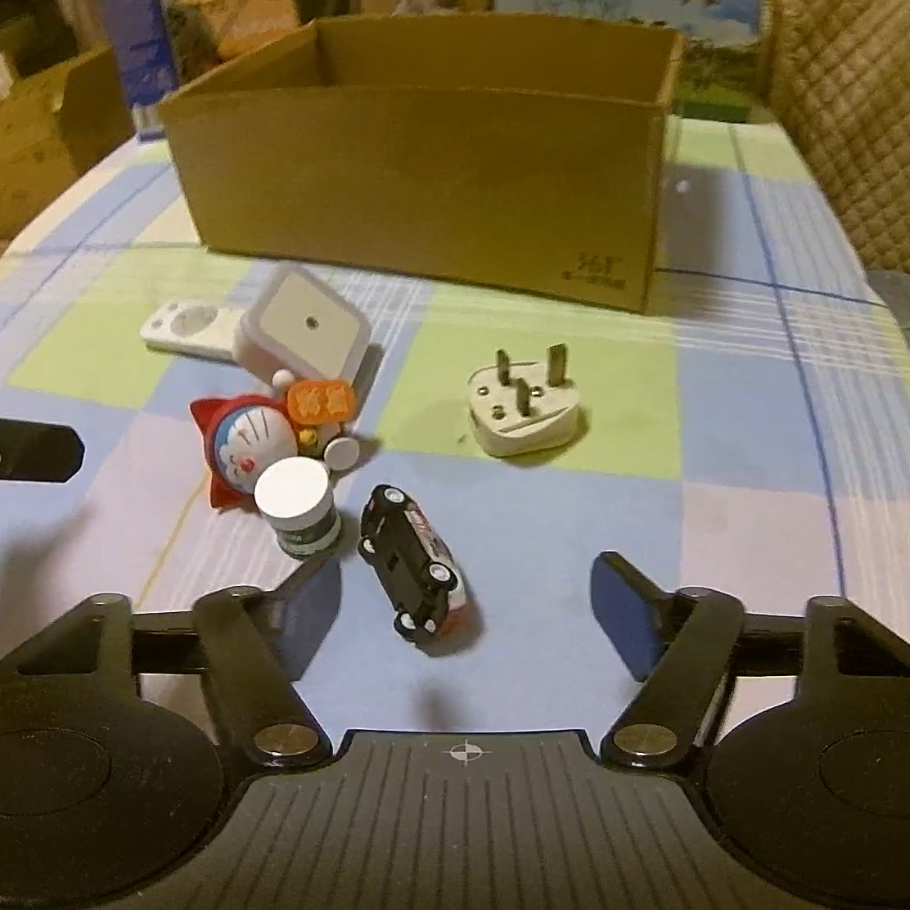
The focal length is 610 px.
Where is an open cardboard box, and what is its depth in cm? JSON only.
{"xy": [417, 177], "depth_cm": 32.9}
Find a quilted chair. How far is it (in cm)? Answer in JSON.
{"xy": [900, 121], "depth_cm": 55.1}
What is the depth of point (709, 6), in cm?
46.4
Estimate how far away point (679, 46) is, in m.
0.344
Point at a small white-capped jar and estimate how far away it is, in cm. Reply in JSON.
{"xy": [295, 505], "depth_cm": 22.9}
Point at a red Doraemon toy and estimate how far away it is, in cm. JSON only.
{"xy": [258, 443], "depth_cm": 24.5}
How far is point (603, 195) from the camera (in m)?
0.300
